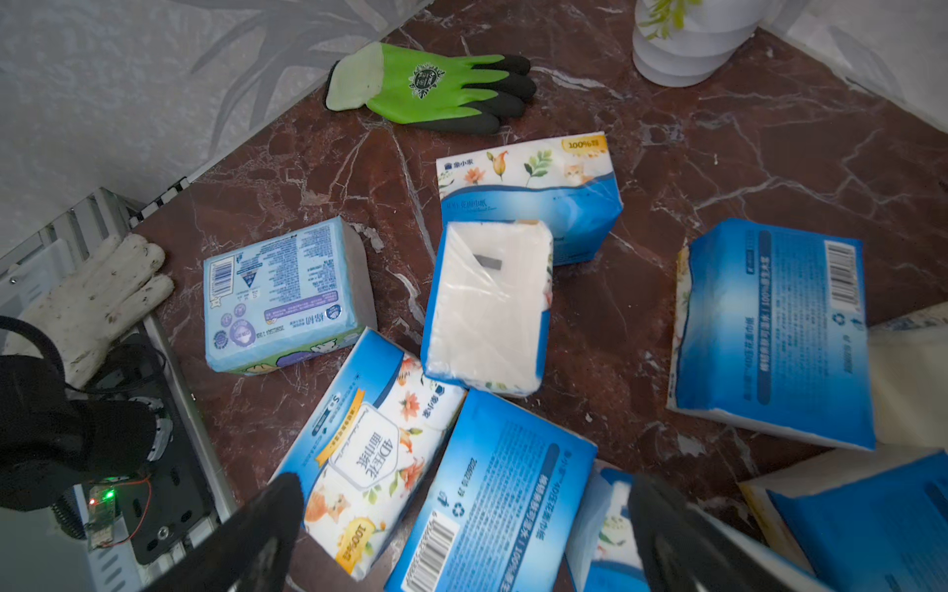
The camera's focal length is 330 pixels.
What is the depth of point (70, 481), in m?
0.25
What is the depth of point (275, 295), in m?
0.28
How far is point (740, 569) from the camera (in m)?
0.06
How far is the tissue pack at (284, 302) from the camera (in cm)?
28.0
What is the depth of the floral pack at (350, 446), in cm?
22.9
